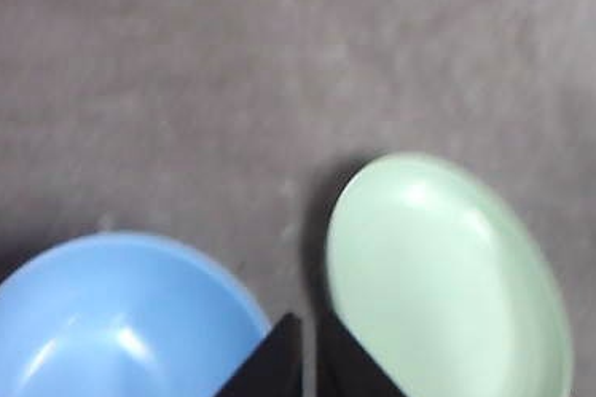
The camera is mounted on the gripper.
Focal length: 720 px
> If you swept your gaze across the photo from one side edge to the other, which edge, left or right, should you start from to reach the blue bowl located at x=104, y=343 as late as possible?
right
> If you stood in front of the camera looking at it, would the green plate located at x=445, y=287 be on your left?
yes
